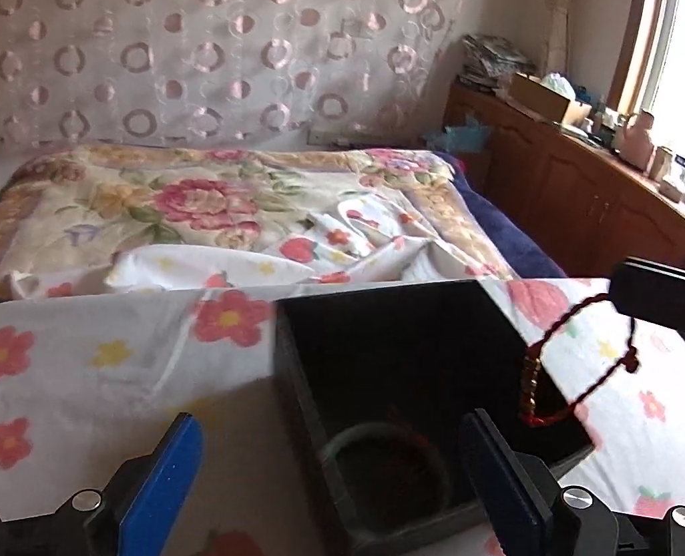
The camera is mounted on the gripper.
the cluttered wooden cabinet @ (587,183) depth from viewpoint - 1.34m
the sheer circle-patterned curtain @ (213,9) depth - 1.47m
the surface at (675,197) distance from lens - 1.07m
the bed @ (226,208) camera distance - 0.95m
nearer of the surface at (199,143) and the surface at (244,379) - the surface at (244,379)
the surface at (406,13) z distance from camera - 1.70m
the surface at (175,81) observed depth - 1.61m
more distant: the surface at (371,212) or the surface at (191,392) - the surface at (371,212)
